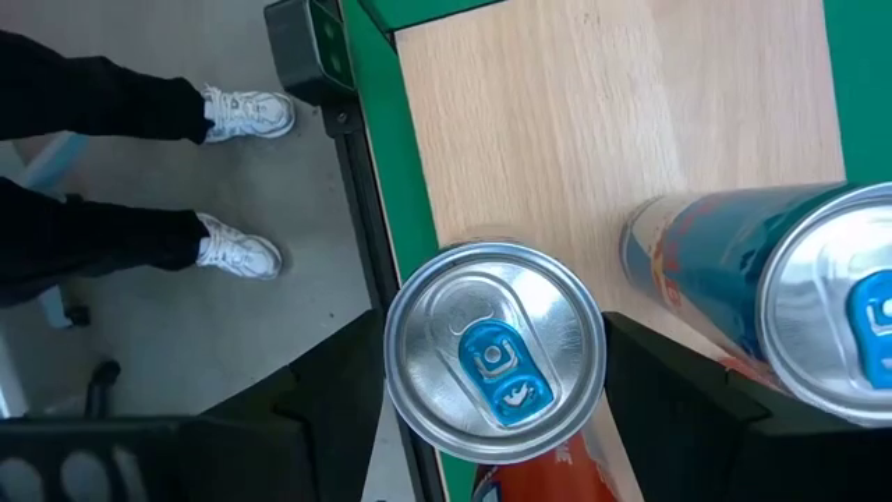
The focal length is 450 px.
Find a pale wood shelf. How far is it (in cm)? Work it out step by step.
Pixel: (629, 126)
Endpoints: (427, 178), (842, 178)
Apparent size = 842 - 427 = 415 px
Physical size ≈ 19.7 cm
Distance = focal length × physical size / apparent size = 450 × 19.7 / 415 = 21.4 cm
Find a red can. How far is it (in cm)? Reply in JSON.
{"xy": [496, 354], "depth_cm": 8.6}
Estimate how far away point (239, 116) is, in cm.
107.2
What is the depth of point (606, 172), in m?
0.221
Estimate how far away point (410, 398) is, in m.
0.087
